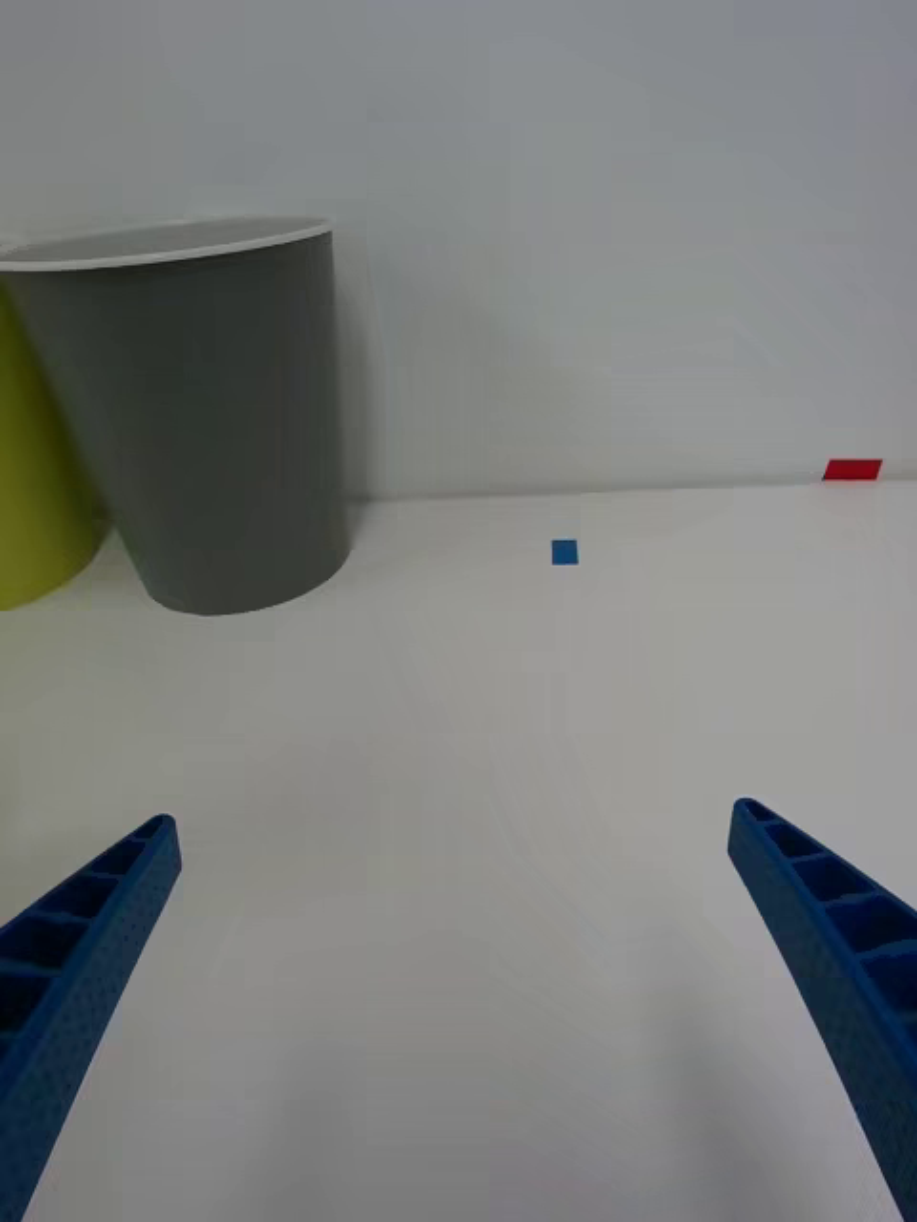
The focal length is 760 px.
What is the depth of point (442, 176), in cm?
51.5
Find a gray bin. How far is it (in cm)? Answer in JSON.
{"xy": [205, 396], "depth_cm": 42.2}
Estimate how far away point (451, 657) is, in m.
0.46
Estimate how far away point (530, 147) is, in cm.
50.3
